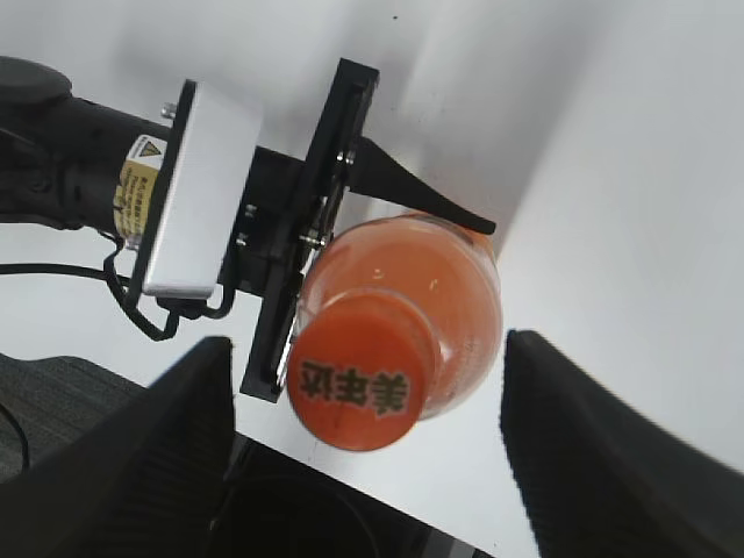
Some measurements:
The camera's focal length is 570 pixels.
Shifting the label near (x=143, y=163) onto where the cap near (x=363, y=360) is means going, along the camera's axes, 0.095 m to the right, 0.060 m down and 0.132 m back.
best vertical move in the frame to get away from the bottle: down
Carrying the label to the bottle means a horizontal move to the right in the frame.
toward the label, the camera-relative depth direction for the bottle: farther
